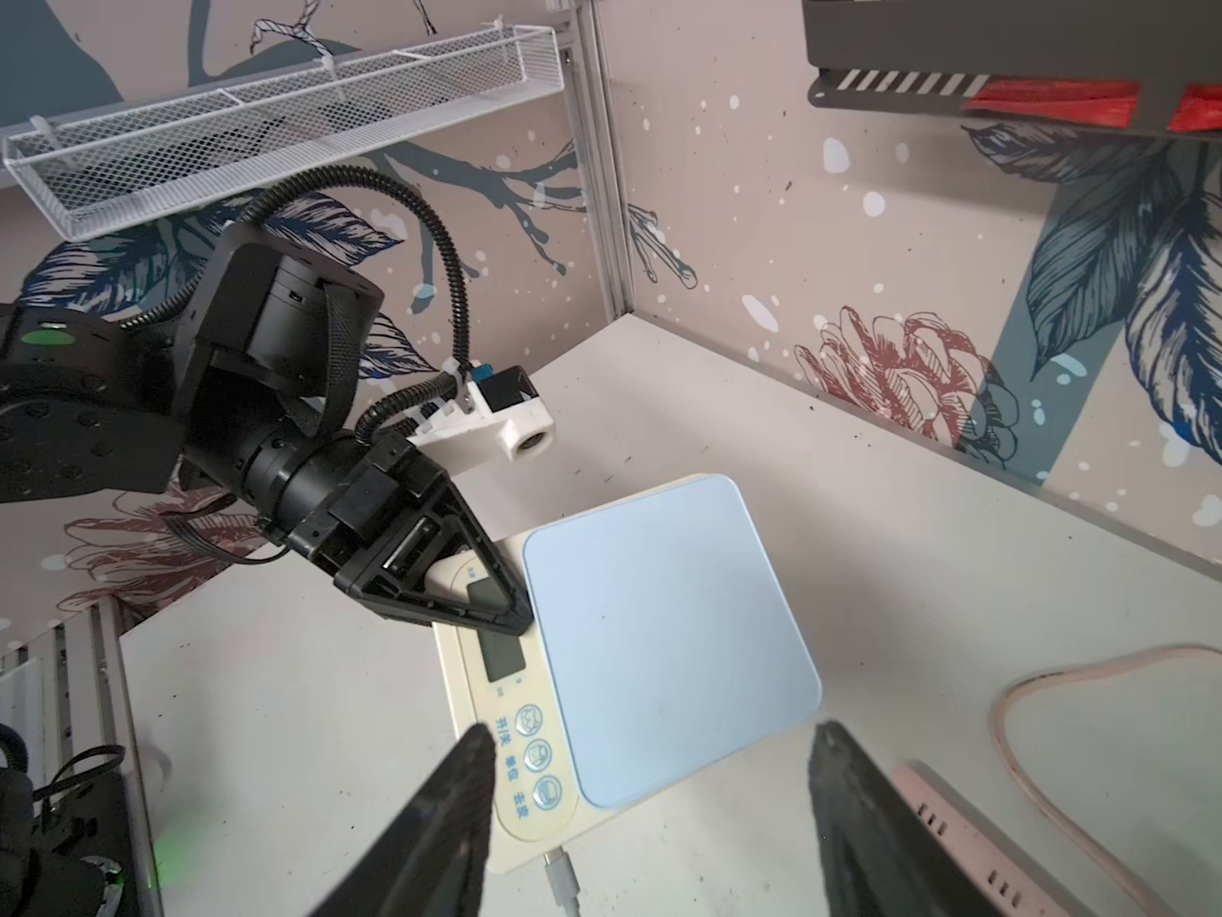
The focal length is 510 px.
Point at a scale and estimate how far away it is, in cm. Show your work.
Position in the image: (655, 670)
Endpoints: (454, 727), (779, 588)
Span in pixels = √((779 - 454)² + (727 - 588)²) = 353 px
Real span ≈ 16.5 cm
Depth = focal length · real span / span in pixels = 510 · 16.5 / 353 = 23.8 cm
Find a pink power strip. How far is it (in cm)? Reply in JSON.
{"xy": [986, 864], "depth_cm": 29.6}
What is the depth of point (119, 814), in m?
0.393
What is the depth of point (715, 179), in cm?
65.0
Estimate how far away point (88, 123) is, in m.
0.397
